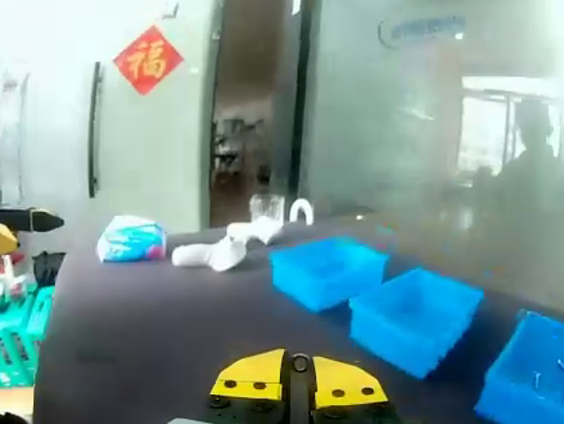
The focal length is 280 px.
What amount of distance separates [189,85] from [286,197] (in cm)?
110.2

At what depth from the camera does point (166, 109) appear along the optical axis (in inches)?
59.01

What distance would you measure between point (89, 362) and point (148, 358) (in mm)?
73

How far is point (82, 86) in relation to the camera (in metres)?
1.230

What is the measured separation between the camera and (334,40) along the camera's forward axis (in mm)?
717

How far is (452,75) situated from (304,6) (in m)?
0.569

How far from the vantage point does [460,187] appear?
48.3 centimetres

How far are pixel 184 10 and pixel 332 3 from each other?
117.6 cm

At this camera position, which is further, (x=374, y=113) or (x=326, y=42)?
(x=326, y=42)

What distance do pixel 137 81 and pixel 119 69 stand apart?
0.143 meters

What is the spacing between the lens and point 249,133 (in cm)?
140.5

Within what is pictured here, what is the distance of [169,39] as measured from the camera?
4.522 ft

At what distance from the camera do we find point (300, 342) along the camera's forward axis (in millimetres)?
304

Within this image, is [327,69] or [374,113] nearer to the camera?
[374,113]

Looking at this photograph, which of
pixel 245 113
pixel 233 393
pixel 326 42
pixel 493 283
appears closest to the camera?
pixel 233 393

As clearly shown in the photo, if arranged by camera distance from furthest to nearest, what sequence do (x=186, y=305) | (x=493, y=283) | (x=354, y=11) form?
(x=354, y=11) > (x=493, y=283) > (x=186, y=305)

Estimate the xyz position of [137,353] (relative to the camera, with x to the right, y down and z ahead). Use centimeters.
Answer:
(-16.5, 15.4, 25.8)

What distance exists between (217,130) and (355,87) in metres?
1.133

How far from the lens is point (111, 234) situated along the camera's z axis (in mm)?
489

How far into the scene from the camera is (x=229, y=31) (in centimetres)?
142.4

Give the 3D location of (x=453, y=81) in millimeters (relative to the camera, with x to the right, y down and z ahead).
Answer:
(341, -271, 456)

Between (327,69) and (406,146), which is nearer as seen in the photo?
(406,146)

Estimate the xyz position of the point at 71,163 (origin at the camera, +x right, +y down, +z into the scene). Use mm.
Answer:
(-1240, -293, 1312)
